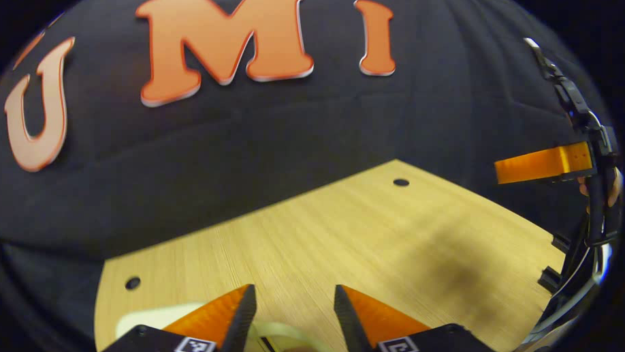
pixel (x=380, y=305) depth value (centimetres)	10
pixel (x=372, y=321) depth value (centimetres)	8
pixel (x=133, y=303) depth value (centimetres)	25
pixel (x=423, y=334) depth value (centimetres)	6
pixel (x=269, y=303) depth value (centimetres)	25
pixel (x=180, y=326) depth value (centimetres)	7
